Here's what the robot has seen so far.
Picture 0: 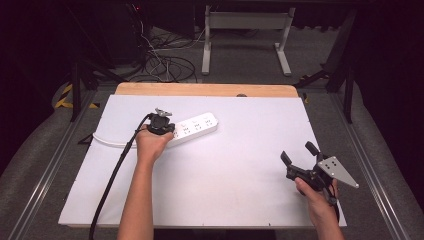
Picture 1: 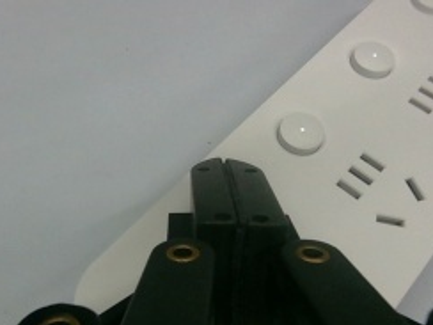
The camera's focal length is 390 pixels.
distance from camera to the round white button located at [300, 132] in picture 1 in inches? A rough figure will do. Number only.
5

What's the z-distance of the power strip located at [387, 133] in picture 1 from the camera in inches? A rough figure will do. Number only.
5

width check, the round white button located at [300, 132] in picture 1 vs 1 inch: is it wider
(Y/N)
N

